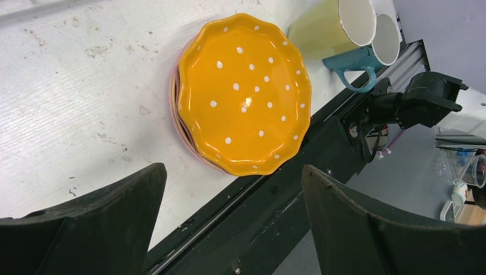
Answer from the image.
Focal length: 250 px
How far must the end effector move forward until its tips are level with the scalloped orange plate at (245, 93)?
0.163 metres

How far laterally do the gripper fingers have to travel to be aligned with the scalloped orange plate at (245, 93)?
right 0.008 metres

